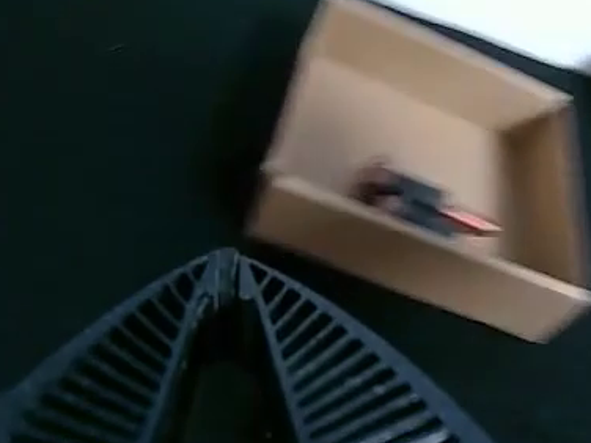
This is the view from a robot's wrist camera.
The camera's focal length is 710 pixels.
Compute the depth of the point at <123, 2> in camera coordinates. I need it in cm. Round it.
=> Approx. 38 cm
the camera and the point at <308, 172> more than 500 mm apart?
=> No
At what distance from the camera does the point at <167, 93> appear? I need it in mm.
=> Approx. 351 mm
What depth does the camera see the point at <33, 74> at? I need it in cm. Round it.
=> Approx. 32 cm
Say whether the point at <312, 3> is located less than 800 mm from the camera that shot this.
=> Yes
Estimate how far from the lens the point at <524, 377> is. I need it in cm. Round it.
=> Approx. 32 cm
